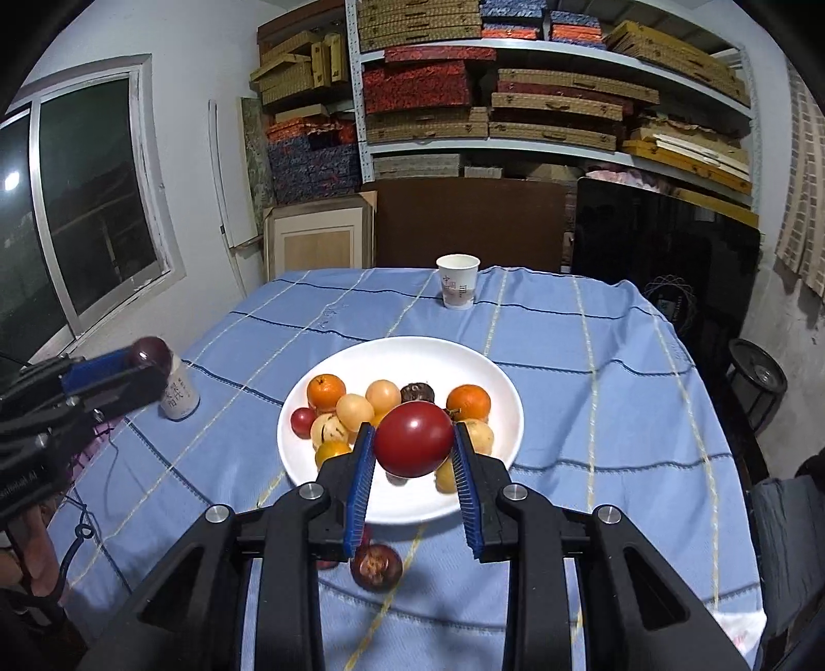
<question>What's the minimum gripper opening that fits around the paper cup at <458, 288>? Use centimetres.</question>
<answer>6.1 centimetres</answer>
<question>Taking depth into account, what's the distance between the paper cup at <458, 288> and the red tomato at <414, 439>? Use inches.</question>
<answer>17.6 inches</answer>
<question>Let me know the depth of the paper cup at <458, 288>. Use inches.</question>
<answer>20.8 inches</answer>
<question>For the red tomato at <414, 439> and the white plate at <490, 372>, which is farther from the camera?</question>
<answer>The white plate</answer>
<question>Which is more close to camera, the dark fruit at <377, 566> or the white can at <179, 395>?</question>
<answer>The dark fruit</answer>
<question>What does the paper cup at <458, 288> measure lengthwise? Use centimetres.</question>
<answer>9.8 centimetres</answer>
